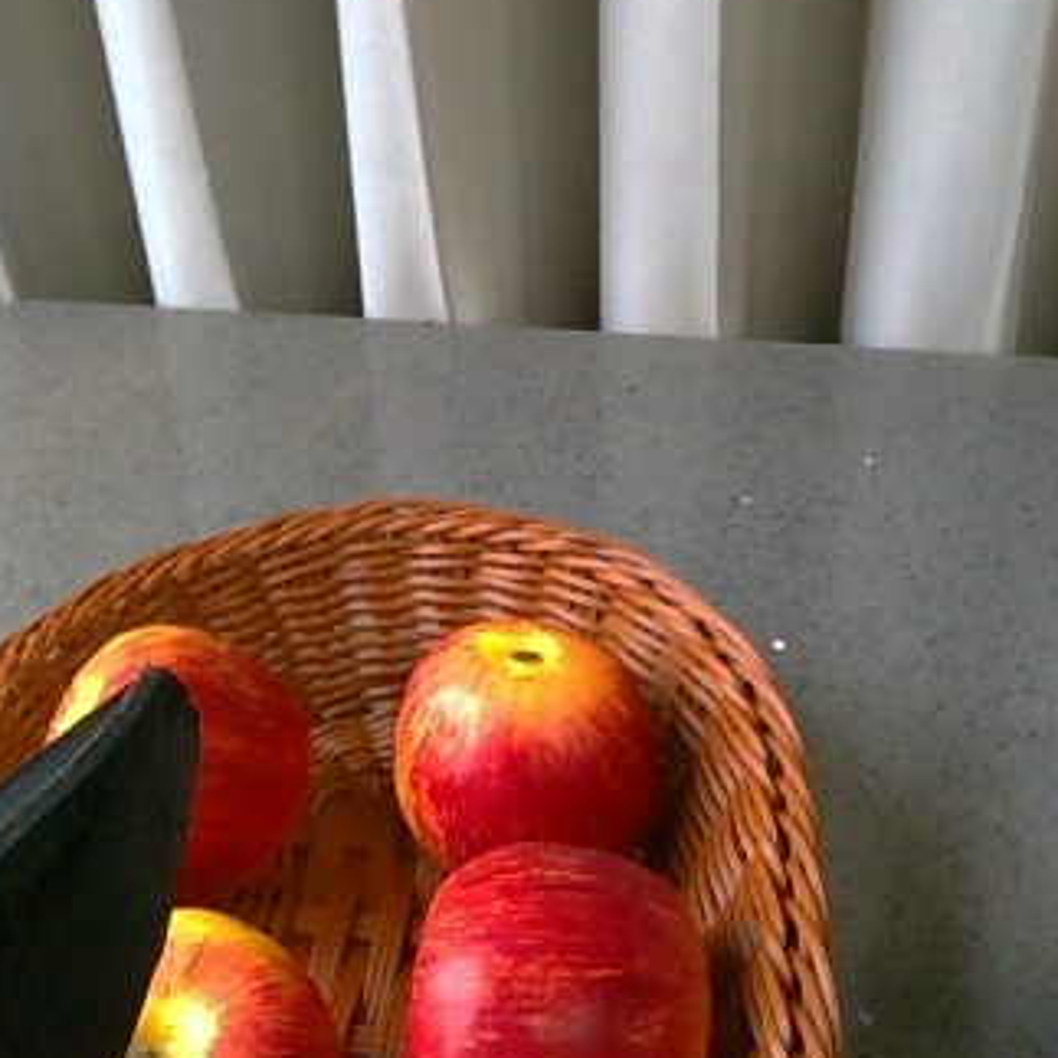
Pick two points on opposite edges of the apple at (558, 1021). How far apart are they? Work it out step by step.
Real size ≈ 6.1 cm
Endpoints: (411, 1021), (709, 1021)
Size in the image = 709 − 411 = 298 px
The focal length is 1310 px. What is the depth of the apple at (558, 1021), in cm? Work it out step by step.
Distance = focal length × real size / size in the image = 1310 × 6.1 / 298 = 26.8 cm
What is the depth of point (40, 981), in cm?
7.8
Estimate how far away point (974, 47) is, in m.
0.59
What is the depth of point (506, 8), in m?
0.63
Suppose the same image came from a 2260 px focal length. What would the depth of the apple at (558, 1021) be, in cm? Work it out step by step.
Distance = focal length × real size / size in the image = 2260 × 6.1 / 298 = 46.3 cm
